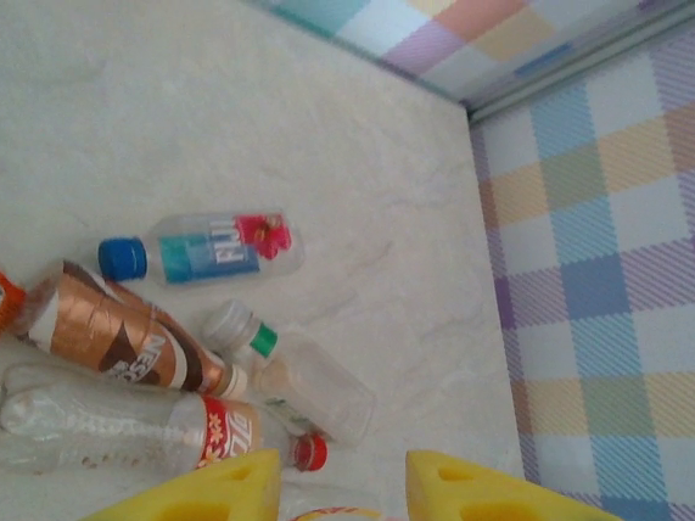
quick one: in the image, would the red cap seen at <310, 451> go down or up to get to the white cap seen at <223, 328>? up
Given a 5 cm finger opening, is the red cap seen at <310, 451> narrow enough? Yes
which way would the white cap seen at <223, 328> have to go, left or right, to be in the middle of the frame horizontally? right
